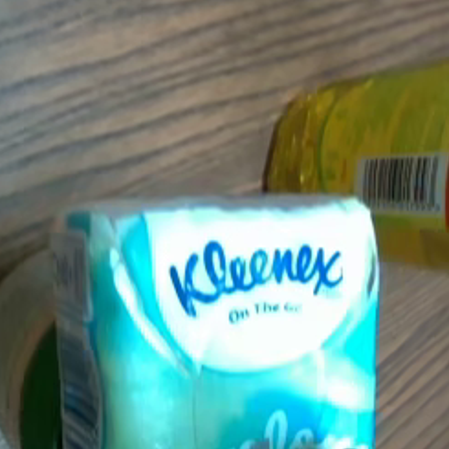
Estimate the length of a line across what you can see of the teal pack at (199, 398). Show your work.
Physical size ~ 5.2 cm
Edges: (62, 401), (374, 395)
Apparent size = sqrt((374 - 62)**2 + (401 - 395)**2) = 312 px
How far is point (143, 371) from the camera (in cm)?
8.2
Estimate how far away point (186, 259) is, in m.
0.083
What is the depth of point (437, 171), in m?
0.156
